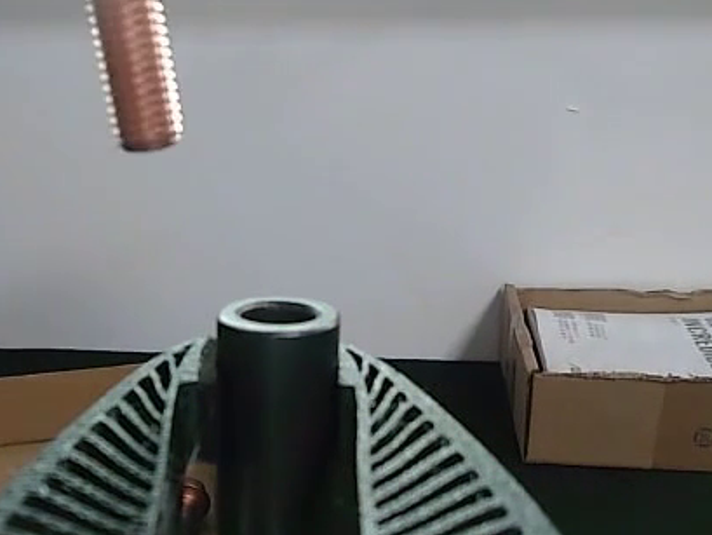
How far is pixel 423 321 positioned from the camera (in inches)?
19.59

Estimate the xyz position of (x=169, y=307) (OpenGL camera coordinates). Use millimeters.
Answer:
(-117, -25, -493)

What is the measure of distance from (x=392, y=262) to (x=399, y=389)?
0.364m

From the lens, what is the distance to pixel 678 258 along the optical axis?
1.571ft

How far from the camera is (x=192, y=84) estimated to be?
440 mm

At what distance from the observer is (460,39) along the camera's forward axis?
43.0 cm

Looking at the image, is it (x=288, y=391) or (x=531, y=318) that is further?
(x=531, y=318)

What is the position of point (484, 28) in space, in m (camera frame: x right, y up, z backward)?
(0.069, 0.128, -0.427)

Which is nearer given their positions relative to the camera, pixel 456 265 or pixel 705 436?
pixel 705 436

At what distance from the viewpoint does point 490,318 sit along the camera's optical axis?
495mm

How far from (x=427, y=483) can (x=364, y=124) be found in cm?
36.7

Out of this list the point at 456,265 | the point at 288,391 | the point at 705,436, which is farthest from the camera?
the point at 456,265

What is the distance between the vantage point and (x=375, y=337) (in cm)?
50.1

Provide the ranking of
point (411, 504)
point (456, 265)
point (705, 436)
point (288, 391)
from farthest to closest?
1. point (456, 265)
2. point (705, 436)
3. point (288, 391)
4. point (411, 504)

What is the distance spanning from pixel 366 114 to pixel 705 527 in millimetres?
259

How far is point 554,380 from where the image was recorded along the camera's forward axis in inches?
15.13

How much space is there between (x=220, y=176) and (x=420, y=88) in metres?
0.127

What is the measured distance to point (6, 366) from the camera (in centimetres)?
48.5

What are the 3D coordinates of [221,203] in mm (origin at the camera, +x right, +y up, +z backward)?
(-80, 39, -468)

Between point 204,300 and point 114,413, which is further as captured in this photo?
point 204,300

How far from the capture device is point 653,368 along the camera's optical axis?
0.404m

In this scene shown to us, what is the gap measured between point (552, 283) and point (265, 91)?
205 mm

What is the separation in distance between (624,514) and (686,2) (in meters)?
0.256
